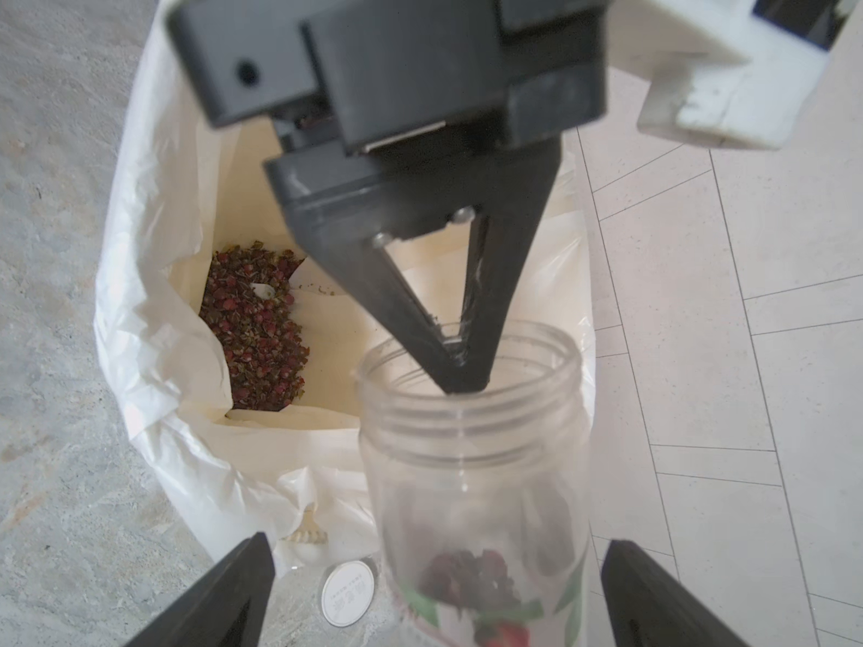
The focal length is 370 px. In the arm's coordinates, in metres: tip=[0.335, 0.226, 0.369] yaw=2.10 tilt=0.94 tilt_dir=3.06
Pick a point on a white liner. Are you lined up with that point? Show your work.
White liner: at (153, 317)
Going straight down, the gripper lands at: (219, 476)
Offset right in the image ≈ -0.068 m
Offset up in the image ≈ 0.060 m
Image right, in the arm's axes = (cos(yaw), sin(yaw)) = (cos(2.10), sin(2.10)) = (-0.505, 0.863)
Image up, in the arm's axes = (-sin(yaw), cos(yaw)) = (-0.863, -0.505)
Move = offset right · image right + offset up · image up = -0.068 · (-0.505, 0.863) + 0.060 · (-0.863, -0.505) = (-0.017, -0.089) m
New position = tip + move = (0.335, 0.226) + (-0.017, -0.089) = (0.318, 0.137) m
Length of the move = √((-0.017)² + (-0.089)²) = 0.091 m
Lined up (within 0.02 m)? 0.091 ≥ 0.02, so no
